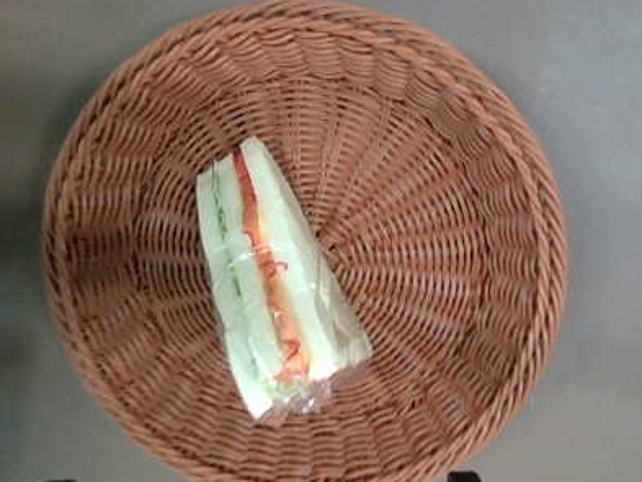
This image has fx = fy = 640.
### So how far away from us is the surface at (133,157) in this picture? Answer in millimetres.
375 mm

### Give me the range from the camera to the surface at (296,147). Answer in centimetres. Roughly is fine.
37 cm

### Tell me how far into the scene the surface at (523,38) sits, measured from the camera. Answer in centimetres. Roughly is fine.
36 cm

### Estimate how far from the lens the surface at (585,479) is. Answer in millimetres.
426 mm

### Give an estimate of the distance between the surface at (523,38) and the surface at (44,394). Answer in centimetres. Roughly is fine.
39 cm

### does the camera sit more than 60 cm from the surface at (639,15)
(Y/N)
N

